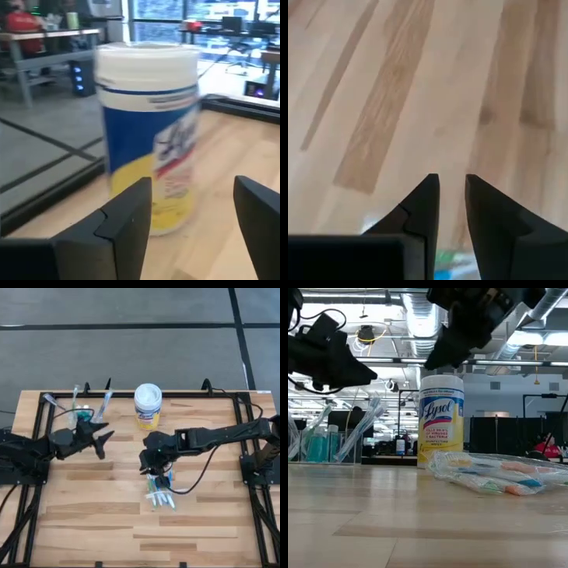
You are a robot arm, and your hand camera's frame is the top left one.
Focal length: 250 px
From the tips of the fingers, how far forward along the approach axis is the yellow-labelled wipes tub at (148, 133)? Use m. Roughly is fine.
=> I'd say 0.13m.
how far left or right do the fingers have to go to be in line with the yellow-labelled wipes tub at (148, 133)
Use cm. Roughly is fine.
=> Looks like 3cm to the left.
